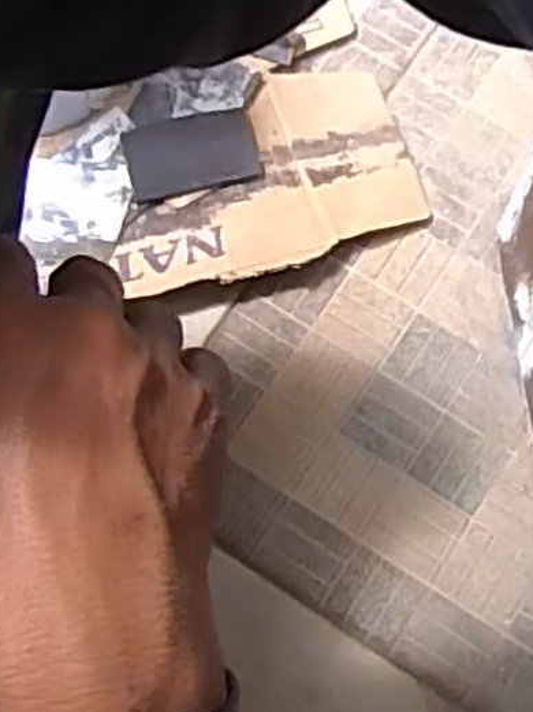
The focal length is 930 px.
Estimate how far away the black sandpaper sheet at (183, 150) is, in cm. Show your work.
Edge pixels: (127, 169), (256, 138)
Actual size ≈ 12.1 cm
Size in pixels = sqrt((256 - 127)^2 + (169 - 138)^2) = 133 px
Depth = focal length * actual size / size in pixels = 930 * 12.1 / 133 = 84.6 cm
